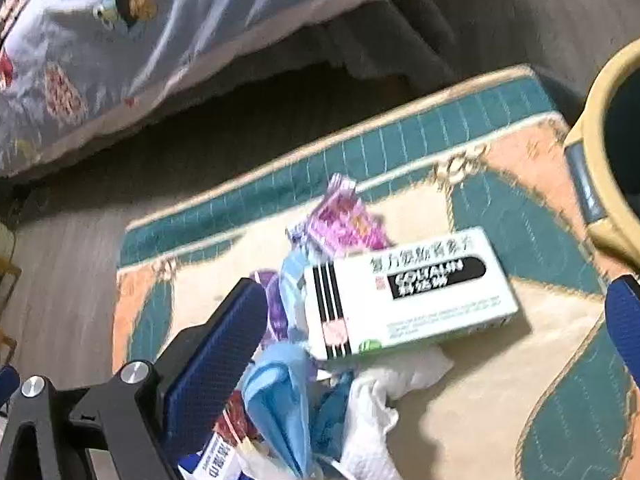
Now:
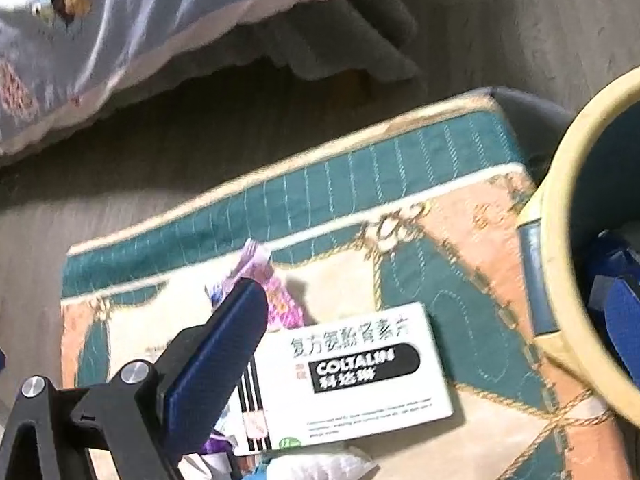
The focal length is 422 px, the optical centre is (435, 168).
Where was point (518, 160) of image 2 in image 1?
[558, 110]
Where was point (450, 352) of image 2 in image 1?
[514, 258]
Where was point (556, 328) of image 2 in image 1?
[605, 214]
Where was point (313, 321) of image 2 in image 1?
[391, 243]
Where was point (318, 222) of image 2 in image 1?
[395, 167]
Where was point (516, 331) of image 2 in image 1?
[570, 232]
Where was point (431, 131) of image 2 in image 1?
[486, 94]
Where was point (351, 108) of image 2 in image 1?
hidden
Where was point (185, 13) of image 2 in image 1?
[259, 11]
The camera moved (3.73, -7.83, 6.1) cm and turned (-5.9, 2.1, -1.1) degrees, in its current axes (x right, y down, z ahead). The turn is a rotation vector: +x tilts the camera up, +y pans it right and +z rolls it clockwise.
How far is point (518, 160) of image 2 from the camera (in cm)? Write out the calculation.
Same point in image 1: (558, 110)
Lens distortion: small
Corrected for the turn = (558, 110) rotated by (5.9, -2.1, 1.1) degrees = (545, 68)
Parallax in y = 68 − 160 = -92 px
Pixels from centre = 68 − 168 = -100 px
Depth = (focal length × move down − pixels from centre × move ahead) ÷ parallax = (422 × (-7.83) − (-100) × 6.1) ÷ (-92) = (-3304.26 − (-610)) ÷ (-92) = -2694.26 ÷ (-92) = 29.3 cm
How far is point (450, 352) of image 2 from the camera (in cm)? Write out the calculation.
Same point in image 1: (514, 258)
Lens distortion: too large to triangulate
Estimated depth ≈ 23.6 cm
